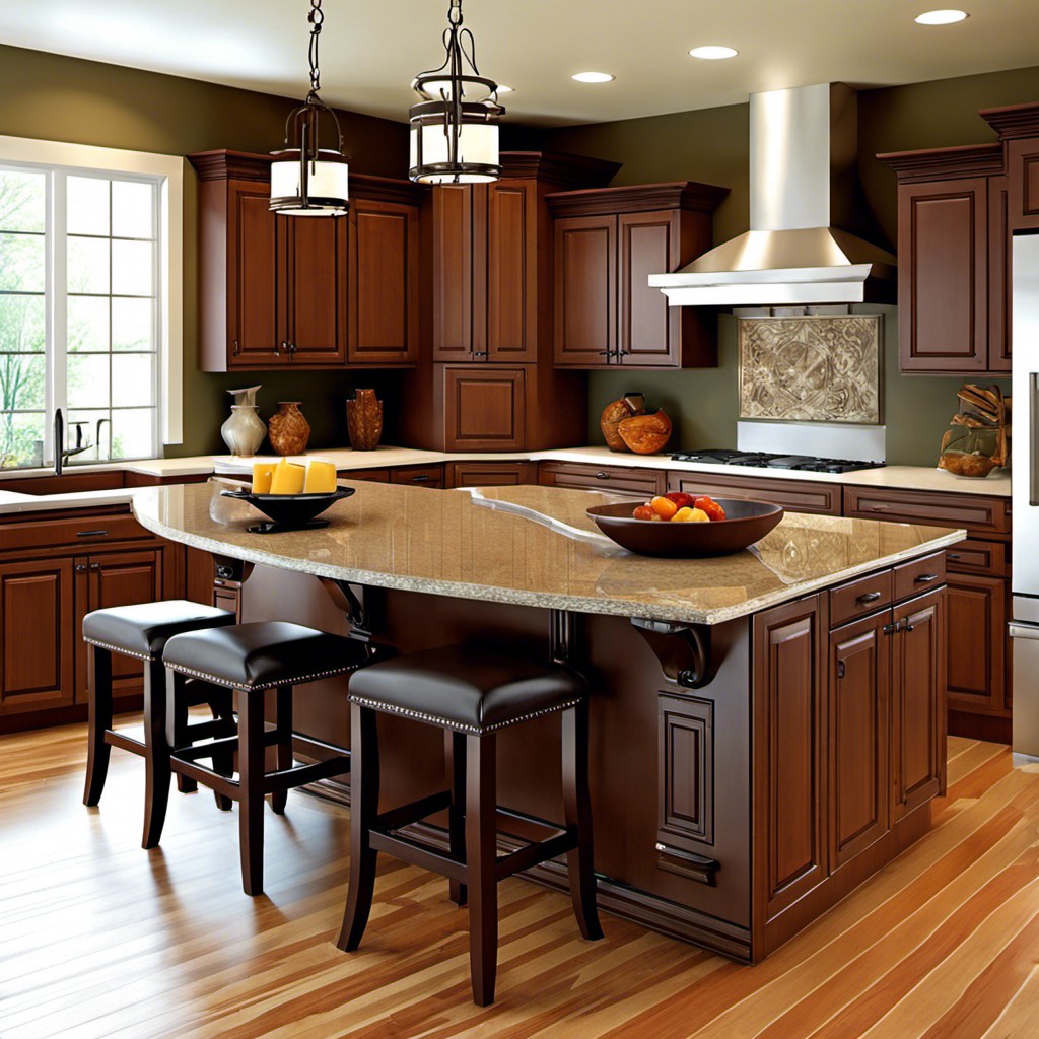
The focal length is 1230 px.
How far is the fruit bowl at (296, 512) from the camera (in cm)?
354.3
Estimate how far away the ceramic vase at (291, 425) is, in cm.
622.3
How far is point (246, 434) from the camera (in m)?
6.082
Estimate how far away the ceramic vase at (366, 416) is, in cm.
662.5
